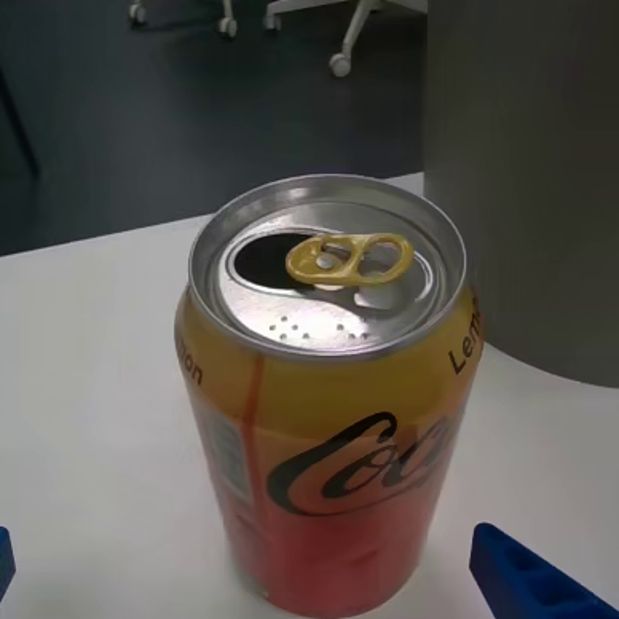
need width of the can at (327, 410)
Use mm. roughly 60 millimeters
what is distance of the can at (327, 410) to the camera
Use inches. It's roughly 4.4 inches from the lens.
